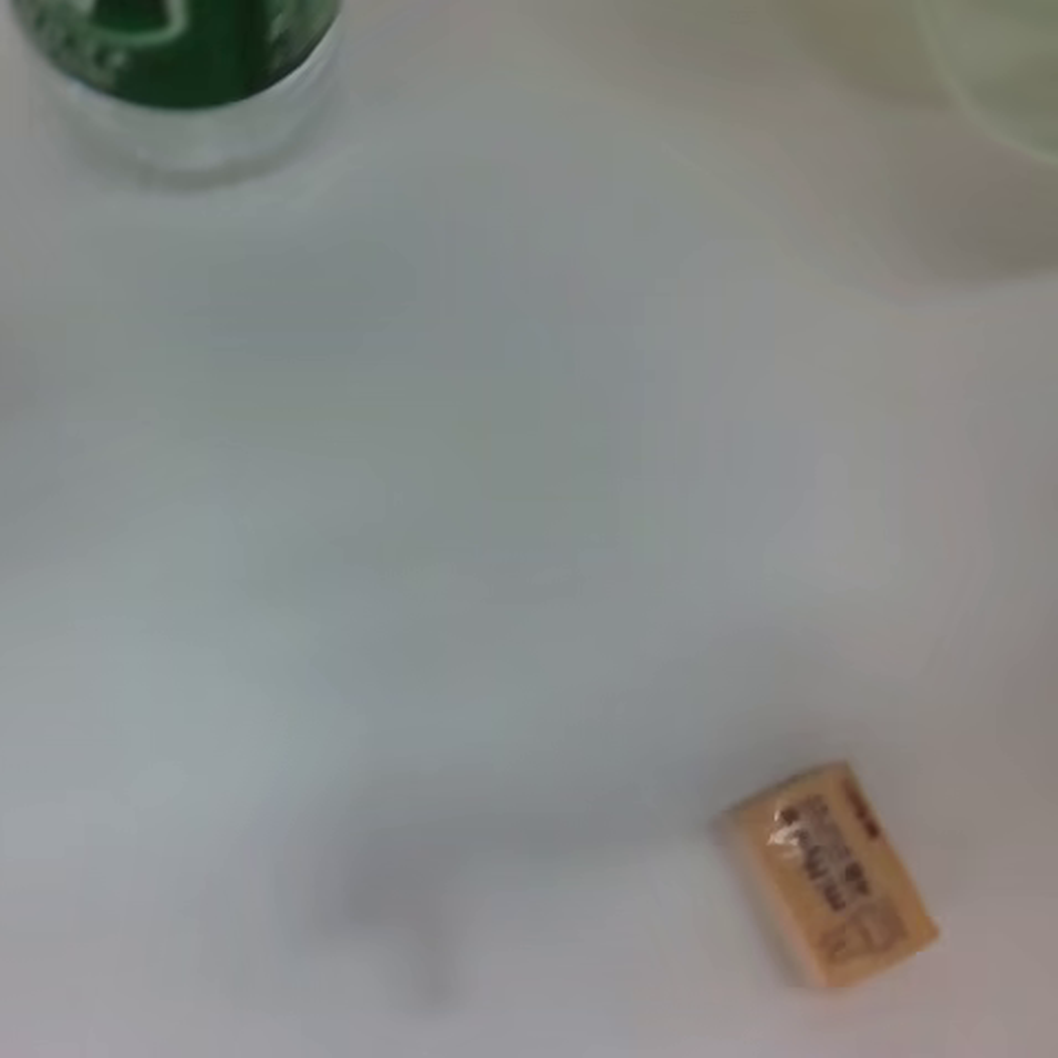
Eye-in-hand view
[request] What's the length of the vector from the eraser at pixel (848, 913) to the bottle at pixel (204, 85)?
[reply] distance from the eraser at pixel (848, 913) to the bottle at pixel (204, 85) is roughly 17.0 cm
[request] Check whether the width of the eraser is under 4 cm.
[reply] yes
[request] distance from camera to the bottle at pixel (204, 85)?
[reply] Looking through the camera, the bottle at pixel (204, 85) is about 22.0 cm away.
